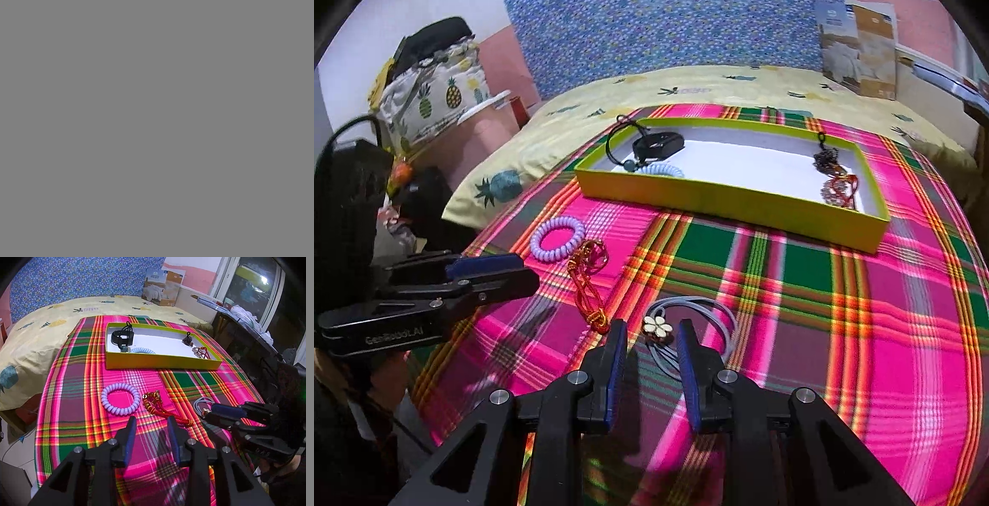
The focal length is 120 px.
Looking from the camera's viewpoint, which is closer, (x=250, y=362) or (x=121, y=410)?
(x=121, y=410)

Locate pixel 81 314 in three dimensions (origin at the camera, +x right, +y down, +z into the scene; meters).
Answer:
(-0.444, -0.474, 0.544)

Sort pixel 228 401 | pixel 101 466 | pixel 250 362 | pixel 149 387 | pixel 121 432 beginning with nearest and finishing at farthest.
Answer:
1. pixel 101 466
2. pixel 121 432
3. pixel 149 387
4. pixel 228 401
5. pixel 250 362

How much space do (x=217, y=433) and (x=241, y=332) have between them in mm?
1325

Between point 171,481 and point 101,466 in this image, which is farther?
point 171,481

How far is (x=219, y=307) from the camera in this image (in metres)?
0.498

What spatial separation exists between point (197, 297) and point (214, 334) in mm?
477

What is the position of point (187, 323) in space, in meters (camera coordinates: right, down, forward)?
(0.308, -0.549, 0.851)

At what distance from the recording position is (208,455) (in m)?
0.065

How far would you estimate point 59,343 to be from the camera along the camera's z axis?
0.323 m

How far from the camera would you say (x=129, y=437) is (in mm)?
86

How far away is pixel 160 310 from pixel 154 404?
3.634 ft

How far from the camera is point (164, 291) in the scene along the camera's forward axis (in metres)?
1.043

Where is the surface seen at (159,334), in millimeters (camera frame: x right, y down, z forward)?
(24, -159, 317)

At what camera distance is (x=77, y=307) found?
644 mm

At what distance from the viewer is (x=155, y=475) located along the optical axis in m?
0.103

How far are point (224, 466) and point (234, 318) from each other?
0.735 metres

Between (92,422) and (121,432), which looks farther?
(92,422)

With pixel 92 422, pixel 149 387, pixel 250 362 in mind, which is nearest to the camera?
pixel 92 422

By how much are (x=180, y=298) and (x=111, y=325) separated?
151.3cm

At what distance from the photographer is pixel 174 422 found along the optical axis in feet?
0.349

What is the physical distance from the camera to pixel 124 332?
258mm

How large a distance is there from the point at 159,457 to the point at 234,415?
123 millimetres
